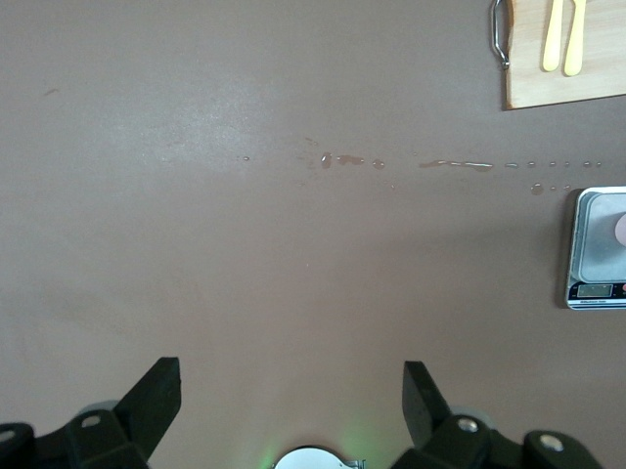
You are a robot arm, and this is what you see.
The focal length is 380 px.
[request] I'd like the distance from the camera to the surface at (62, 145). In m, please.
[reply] 0.60
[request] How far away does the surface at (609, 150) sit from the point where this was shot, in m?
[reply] 0.59
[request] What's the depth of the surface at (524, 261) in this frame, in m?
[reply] 0.63
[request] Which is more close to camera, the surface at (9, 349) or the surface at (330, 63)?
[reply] surface at (330, 63)
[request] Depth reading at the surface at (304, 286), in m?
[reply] 0.65
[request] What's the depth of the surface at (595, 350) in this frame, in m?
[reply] 0.67
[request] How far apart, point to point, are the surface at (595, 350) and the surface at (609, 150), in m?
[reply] 0.35
